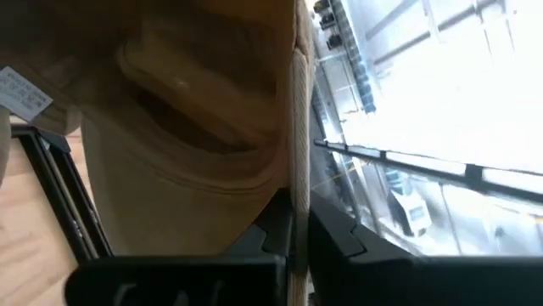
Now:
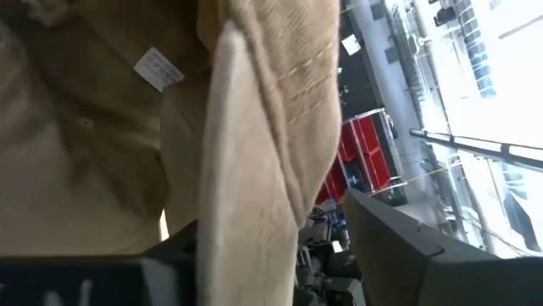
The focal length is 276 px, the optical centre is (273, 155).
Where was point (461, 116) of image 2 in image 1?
[353, 127]
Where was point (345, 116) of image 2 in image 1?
hidden
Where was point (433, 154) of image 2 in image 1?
[334, 161]
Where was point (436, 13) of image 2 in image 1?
[328, 38]
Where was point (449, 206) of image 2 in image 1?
[349, 207]
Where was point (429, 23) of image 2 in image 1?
[323, 46]
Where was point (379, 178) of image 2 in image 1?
hidden
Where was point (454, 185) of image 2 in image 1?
[352, 188]
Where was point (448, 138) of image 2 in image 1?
[343, 147]
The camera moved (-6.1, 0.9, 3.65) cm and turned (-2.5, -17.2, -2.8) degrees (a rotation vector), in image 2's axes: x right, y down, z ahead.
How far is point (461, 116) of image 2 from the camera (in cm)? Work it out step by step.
Same point in image 1: (353, 127)
Lens distortion: small
Without the rotation = (353, 127) rotated by (2.5, 17.2, 2.8) degrees = (457, 116)
Disparity in x = 457 - 461 = -4 px, too small to triangulate
Depth ≈ 359.1 cm
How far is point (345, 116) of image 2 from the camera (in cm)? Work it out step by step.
Same point in image 1: hidden, so can't triangulate
Depth ≈ 441.4 cm
